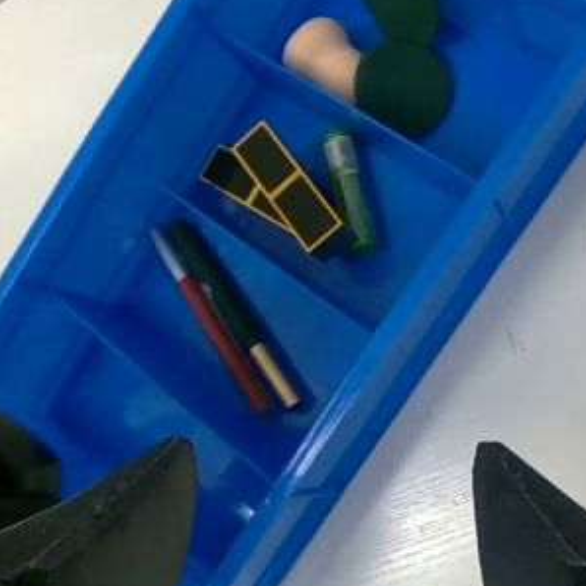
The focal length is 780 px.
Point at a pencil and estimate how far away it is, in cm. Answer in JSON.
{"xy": [215, 329], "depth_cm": 42.6}
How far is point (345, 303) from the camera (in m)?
0.413
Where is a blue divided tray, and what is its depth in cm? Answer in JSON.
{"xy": [93, 276], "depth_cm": 43.2}
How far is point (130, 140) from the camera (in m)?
0.396
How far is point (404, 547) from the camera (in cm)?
39.5
